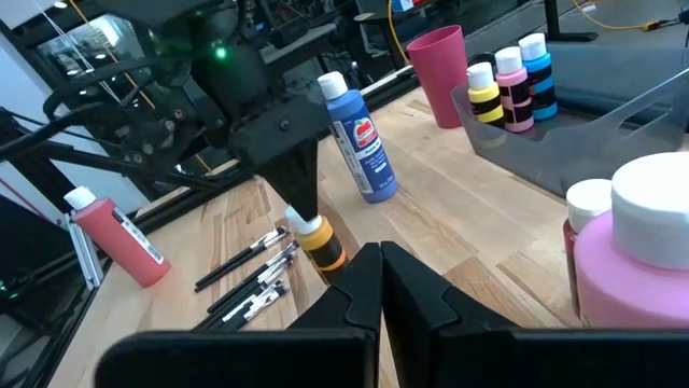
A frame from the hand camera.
1. Hooking the grey tray at 618,82 and towing it leftward across the picture would take it which way, away from the centre or toward the centre?
toward the centre
2. Right or left: which direction should I push the grey tray at 618,82 to close its gap with the photo's centre line?
left
3. If pixel rows were numbered from the bottom of the photo upward, which of the red cup or the blue bottle at 352,127 would sit on a higher-numbered row?
the red cup
